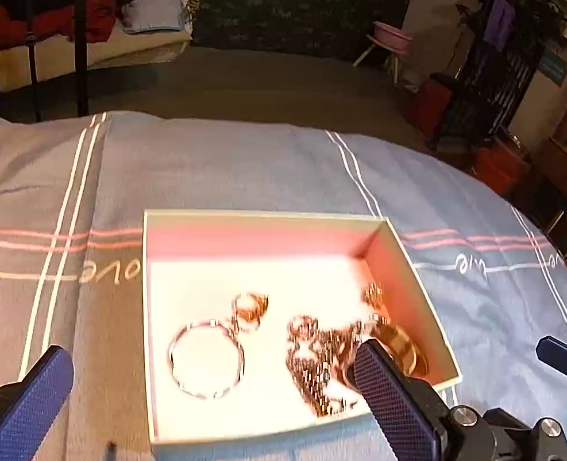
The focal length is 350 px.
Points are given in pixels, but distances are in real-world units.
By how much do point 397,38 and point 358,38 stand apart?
0.365 meters

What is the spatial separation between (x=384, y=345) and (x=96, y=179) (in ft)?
1.010

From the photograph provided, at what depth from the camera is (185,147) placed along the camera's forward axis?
383mm

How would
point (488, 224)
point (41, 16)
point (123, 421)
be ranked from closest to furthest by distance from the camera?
point (123, 421) < point (488, 224) < point (41, 16)

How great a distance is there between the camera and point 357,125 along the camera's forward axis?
184.9 centimetres

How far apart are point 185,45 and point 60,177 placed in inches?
47.76

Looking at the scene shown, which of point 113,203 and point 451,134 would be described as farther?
point 451,134

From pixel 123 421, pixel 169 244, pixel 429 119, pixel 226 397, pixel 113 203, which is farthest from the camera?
pixel 429 119

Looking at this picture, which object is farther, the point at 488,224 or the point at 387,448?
the point at 488,224

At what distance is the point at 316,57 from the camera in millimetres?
2624

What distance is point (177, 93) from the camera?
62.69 inches

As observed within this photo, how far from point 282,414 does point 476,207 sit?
1.374 feet

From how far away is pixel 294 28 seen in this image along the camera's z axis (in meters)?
2.346

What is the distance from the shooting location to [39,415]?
0.068 meters

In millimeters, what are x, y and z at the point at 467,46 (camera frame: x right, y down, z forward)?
(1558, -1451, 2287)

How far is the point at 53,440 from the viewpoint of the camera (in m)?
0.150

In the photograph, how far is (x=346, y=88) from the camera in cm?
225.5

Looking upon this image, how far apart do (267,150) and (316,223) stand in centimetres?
17.4

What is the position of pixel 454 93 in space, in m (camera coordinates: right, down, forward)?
(1.025, -0.778, 1.773)

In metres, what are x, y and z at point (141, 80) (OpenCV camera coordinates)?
(-0.711, -0.800, 1.626)

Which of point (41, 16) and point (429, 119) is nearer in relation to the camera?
point (41, 16)

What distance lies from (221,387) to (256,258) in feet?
0.375

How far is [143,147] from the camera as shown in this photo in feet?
1.178
